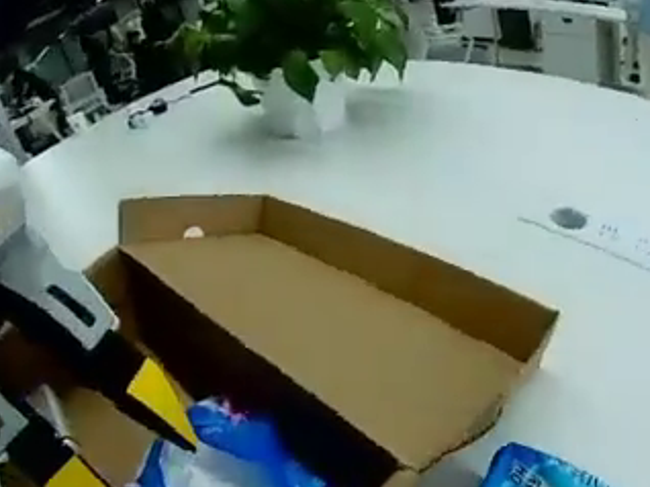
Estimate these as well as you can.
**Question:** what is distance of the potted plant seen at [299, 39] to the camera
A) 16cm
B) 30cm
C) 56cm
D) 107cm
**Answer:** C

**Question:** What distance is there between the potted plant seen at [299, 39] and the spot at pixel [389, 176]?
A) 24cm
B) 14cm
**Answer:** A

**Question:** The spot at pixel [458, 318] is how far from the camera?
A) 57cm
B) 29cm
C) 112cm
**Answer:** B

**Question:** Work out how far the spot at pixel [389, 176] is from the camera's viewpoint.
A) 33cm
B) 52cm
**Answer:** B

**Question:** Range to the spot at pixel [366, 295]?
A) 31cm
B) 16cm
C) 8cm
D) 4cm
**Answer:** A

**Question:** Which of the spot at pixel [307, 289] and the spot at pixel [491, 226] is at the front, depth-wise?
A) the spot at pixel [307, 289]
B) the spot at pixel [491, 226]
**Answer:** A

